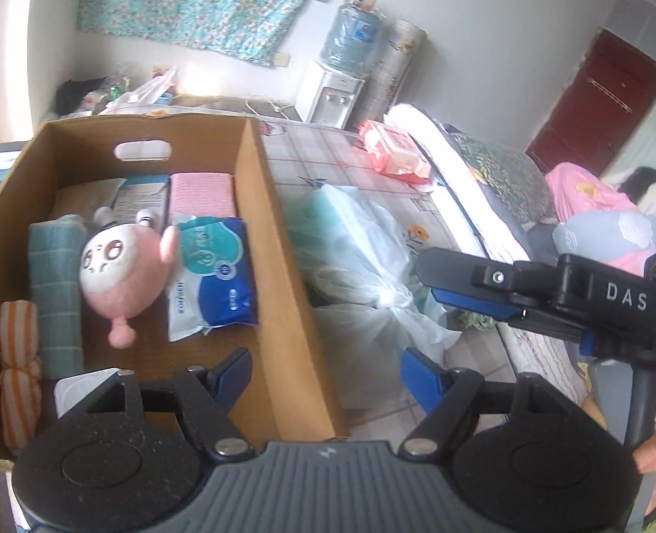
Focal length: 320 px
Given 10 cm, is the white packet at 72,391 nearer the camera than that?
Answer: No.
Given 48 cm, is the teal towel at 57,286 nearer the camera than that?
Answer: Yes.
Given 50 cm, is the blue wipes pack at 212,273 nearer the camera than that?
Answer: Yes.
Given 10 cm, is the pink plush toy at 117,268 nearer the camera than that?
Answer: No.
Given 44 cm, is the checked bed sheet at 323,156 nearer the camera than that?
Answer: No.
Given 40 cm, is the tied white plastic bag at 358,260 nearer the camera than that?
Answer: Yes.
